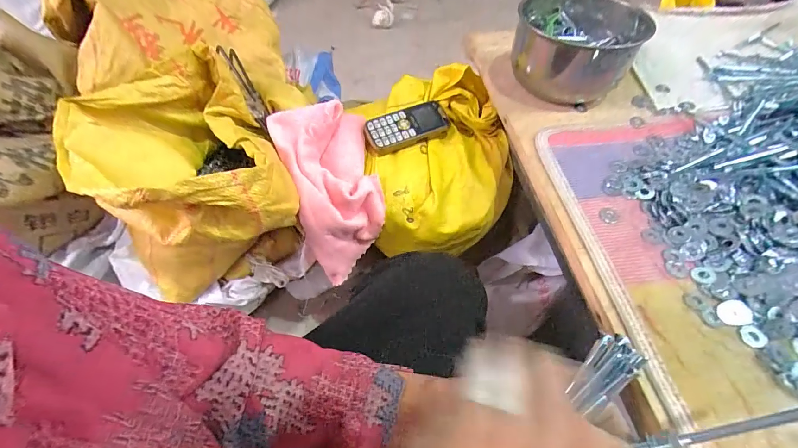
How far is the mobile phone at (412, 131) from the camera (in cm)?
52.4
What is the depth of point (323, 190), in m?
0.45
